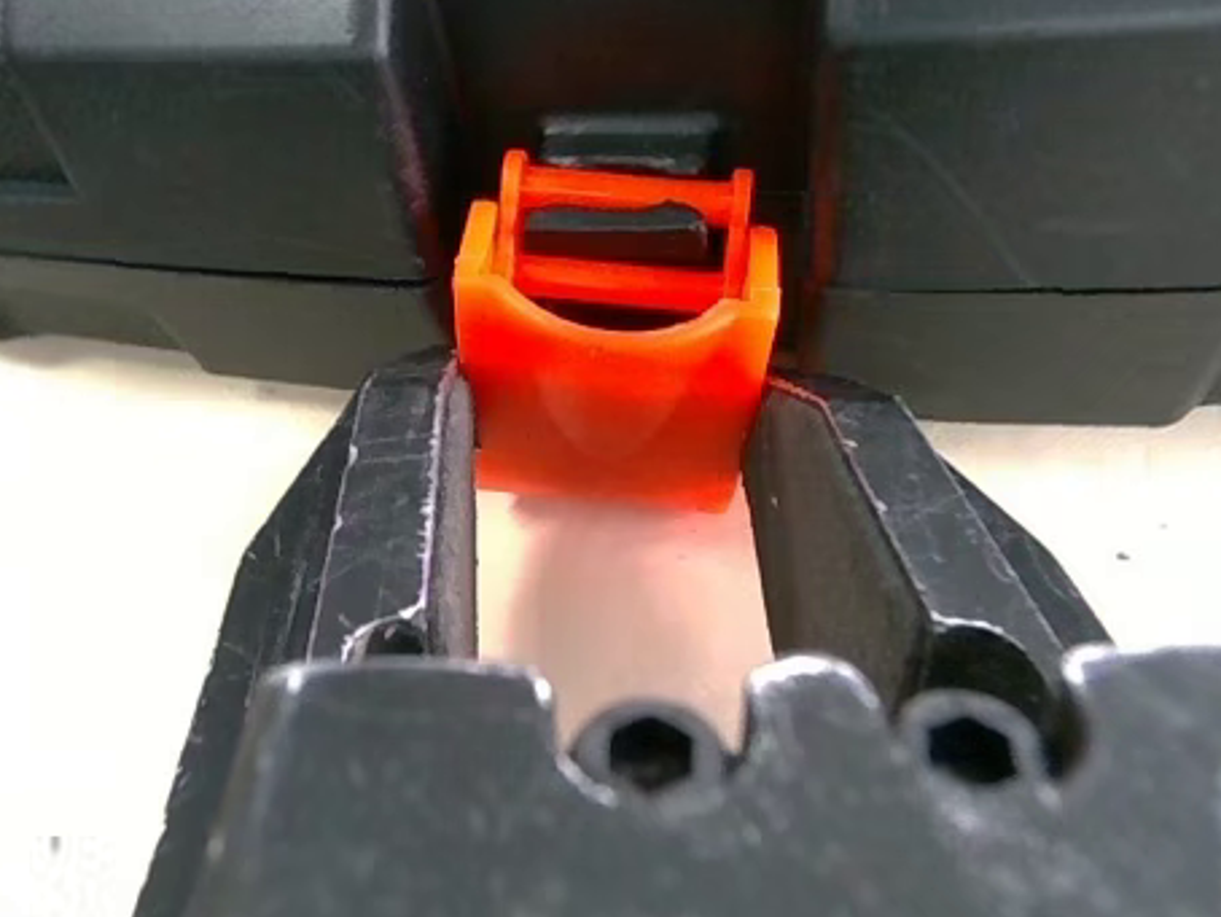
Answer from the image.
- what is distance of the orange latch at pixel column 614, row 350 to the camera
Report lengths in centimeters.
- Roughly 9.5 cm.
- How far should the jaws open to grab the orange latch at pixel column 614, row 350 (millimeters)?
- Just about 29 mm.
